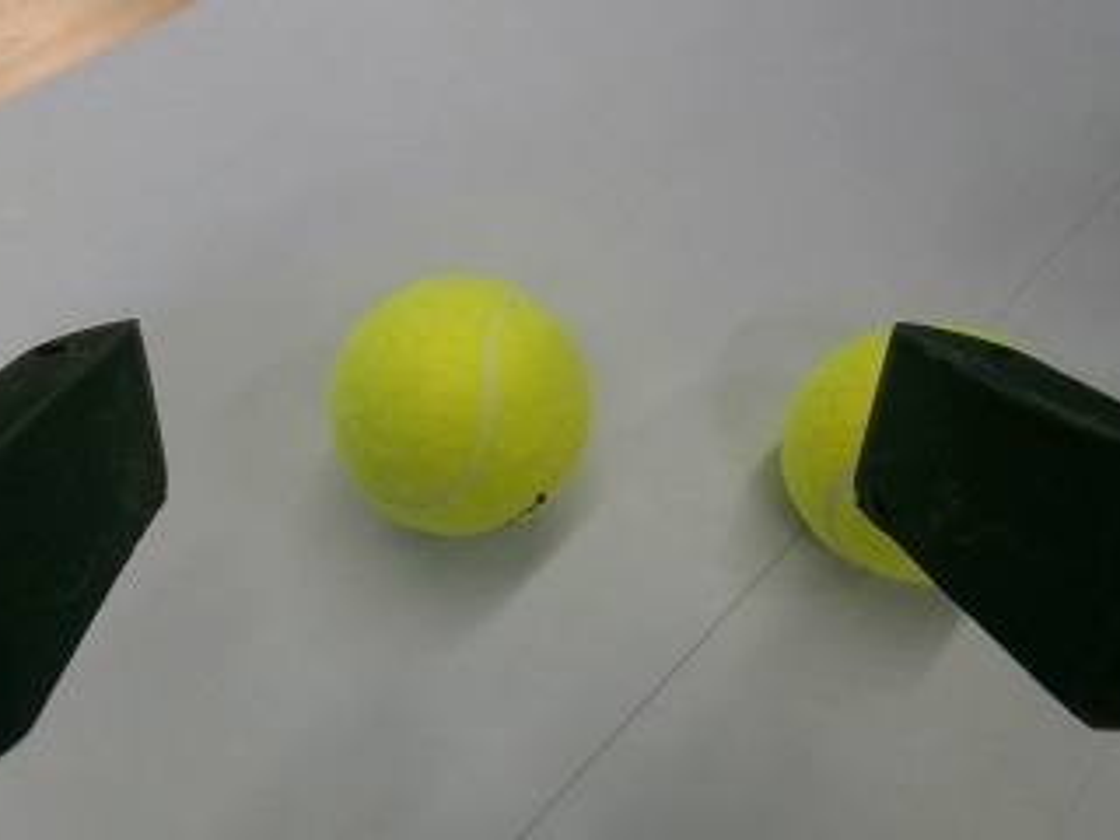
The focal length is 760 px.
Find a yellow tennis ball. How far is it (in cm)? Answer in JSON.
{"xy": [460, 407], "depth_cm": 16.7}
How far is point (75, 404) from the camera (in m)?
0.08
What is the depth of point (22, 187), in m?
0.26
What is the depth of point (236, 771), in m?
0.19
